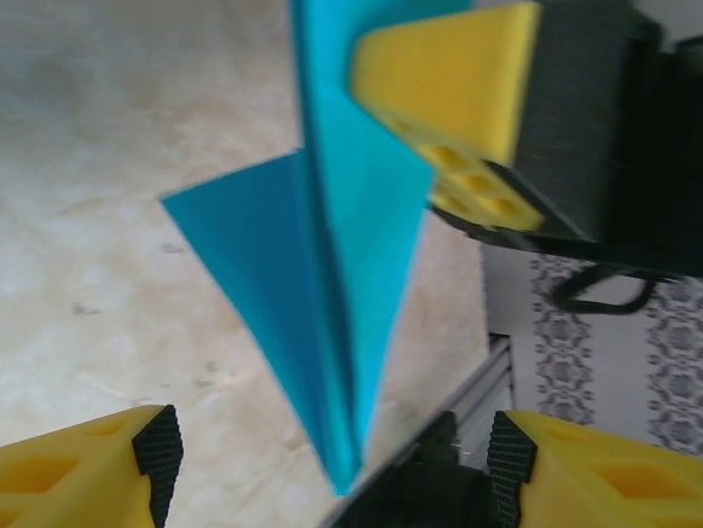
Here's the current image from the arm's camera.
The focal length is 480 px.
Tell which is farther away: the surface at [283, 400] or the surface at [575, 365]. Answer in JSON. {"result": "surface at [575, 365]"}
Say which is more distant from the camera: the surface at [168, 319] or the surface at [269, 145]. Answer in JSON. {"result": "surface at [269, 145]"}
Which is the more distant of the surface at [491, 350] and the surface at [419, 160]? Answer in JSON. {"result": "surface at [491, 350]"}
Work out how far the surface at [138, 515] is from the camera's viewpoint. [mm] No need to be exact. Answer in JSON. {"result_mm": 76}
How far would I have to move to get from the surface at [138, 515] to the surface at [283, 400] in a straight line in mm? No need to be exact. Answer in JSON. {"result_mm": 243}
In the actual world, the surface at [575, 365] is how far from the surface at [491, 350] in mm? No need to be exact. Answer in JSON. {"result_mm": 116}
